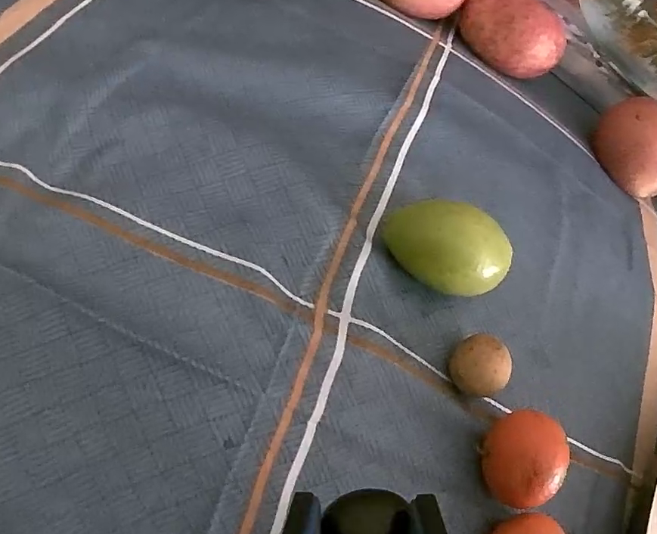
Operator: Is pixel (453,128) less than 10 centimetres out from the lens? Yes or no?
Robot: No
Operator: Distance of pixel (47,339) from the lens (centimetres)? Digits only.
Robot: 13.2
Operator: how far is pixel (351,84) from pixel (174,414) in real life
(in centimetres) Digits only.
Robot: 17.9
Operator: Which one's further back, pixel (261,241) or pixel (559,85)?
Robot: pixel (559,85)
